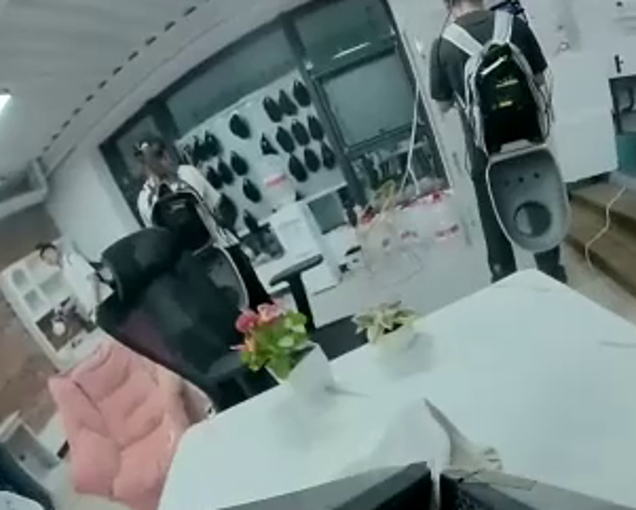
z offset pixel (286, 132) from pixel (558, 113) = 1.43m
pixel (277, 483) observed depth = 0.34m
depth at pixel (455, 227) = 2.47m
camera-to-pixel (282, 356) distance = 0.42m
farther item, pixel (586, 242) vs pixel (229, 479) = pixel (586, 242)
estimated 3D distance, pixel (286, 132) to pixel (277, 483) = 3.37m
